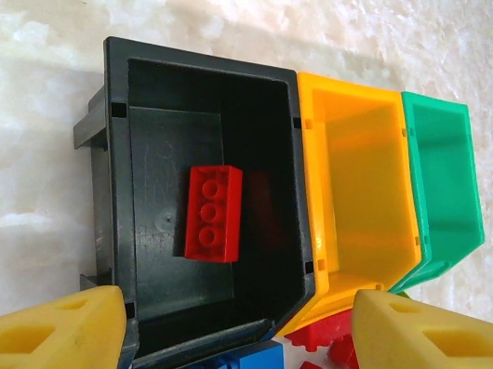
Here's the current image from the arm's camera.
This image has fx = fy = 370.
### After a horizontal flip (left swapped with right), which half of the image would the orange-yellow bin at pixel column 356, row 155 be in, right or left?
left

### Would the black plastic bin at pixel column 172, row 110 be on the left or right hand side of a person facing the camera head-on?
right

